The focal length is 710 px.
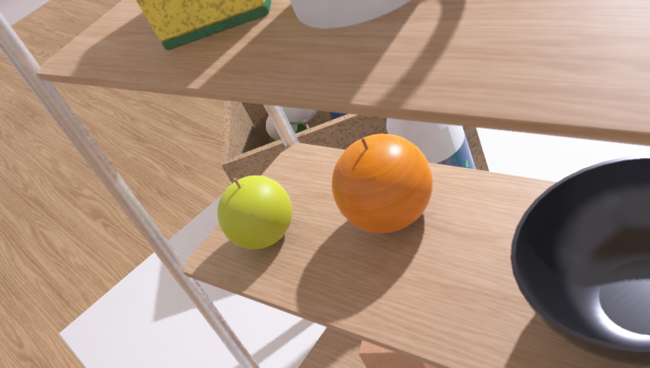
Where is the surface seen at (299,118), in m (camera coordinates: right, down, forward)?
(-0.032, -0.082, 0.883)

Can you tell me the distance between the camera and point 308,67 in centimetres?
36.5

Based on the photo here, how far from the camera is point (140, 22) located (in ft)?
1.661

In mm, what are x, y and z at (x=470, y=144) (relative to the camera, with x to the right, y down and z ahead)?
(177, -48, 865)

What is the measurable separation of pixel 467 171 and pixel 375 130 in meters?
0.257

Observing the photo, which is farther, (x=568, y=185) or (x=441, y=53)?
(x=568, y=185)

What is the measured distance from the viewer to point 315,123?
105.5 cm

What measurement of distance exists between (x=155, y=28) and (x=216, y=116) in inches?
92.13

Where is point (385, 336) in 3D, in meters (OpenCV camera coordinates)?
(0.043, 0.108, 0.500)

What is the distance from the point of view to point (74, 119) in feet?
1.760

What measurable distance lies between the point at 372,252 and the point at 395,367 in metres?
0.182

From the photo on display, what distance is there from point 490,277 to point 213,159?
82.51 inches

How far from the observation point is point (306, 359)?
79.9 cm

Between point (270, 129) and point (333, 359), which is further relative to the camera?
point (270, 129)

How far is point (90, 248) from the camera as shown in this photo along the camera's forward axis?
2401 mm

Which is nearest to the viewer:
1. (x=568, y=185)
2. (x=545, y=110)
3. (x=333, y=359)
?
(x=545, y=110)

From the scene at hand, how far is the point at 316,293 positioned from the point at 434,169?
0.153 metres

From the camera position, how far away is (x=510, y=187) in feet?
1.852

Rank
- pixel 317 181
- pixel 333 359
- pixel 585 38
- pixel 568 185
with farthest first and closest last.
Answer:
pixel 333 359
pixel 317 181
pixel 568 185
pixel 585 38

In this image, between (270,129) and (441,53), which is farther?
(270,129)

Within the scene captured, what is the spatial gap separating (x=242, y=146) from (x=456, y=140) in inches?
12.60

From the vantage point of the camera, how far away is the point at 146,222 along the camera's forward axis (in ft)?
1.970

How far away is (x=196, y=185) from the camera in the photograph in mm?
2441
